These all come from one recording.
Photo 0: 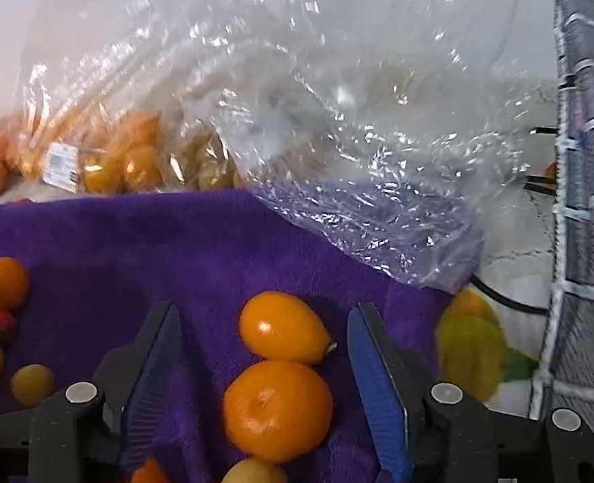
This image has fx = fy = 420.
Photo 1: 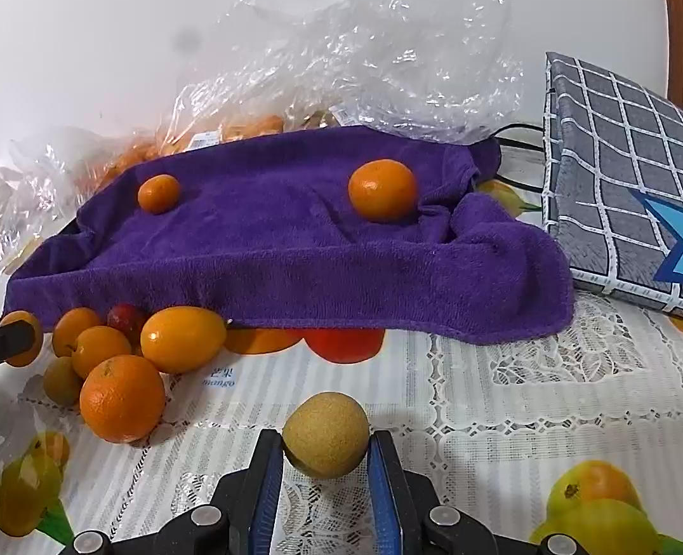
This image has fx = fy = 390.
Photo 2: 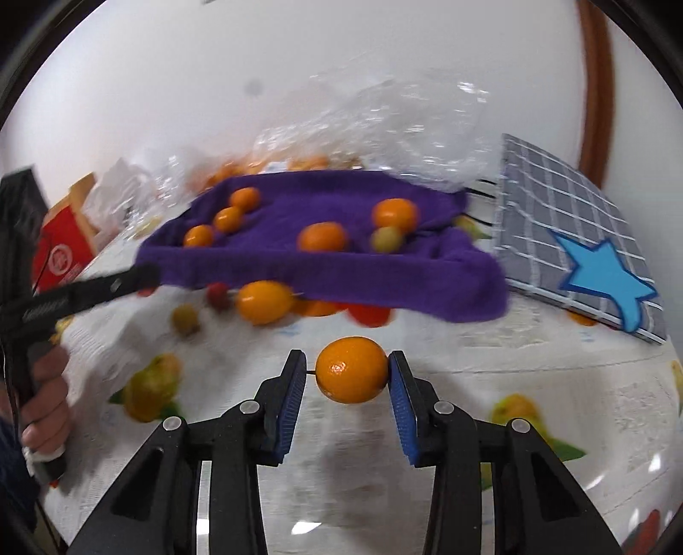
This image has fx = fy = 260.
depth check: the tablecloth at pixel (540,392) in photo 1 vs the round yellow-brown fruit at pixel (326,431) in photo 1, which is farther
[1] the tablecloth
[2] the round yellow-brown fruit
1
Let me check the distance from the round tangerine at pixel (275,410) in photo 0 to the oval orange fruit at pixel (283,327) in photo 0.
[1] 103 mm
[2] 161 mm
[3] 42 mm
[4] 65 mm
3
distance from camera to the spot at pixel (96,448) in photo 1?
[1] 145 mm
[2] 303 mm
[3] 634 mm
1
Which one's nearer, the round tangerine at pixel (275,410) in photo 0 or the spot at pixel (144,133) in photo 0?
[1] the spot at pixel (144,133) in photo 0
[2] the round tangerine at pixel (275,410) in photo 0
2
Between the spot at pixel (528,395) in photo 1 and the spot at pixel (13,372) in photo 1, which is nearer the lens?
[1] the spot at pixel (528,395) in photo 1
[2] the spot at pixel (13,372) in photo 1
1
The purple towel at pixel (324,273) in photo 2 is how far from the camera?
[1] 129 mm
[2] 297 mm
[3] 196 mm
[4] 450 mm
3
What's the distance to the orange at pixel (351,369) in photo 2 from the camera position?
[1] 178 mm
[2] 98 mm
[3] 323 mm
2
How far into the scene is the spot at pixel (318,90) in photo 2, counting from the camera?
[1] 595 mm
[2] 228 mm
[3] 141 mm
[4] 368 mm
4
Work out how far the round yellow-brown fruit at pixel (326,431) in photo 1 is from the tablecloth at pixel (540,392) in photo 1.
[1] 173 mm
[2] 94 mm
2
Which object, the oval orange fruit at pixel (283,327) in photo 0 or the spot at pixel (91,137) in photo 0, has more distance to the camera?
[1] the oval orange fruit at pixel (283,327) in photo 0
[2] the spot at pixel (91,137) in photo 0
2
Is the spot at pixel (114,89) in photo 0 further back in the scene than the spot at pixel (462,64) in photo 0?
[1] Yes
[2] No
1
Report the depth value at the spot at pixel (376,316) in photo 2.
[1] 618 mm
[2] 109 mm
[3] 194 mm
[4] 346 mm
3
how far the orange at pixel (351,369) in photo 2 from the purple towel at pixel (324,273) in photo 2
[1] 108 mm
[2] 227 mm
1
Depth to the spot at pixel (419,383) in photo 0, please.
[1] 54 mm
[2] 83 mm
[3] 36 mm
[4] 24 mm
2
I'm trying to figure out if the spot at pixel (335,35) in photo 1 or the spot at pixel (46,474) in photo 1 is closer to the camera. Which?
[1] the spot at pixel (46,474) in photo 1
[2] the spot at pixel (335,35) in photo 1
1
